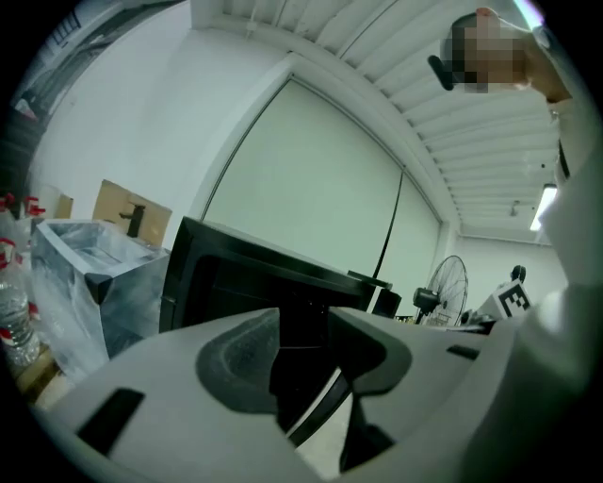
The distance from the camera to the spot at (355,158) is 125.0 cm.
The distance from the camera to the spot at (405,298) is 181.1 cm.
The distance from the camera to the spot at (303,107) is 100.6 cm.
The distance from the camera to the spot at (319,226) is 115.8 cm.
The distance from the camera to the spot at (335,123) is 114.0 cm.
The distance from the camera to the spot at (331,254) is 122.3 cm.
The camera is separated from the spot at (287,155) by 100.3 cm.
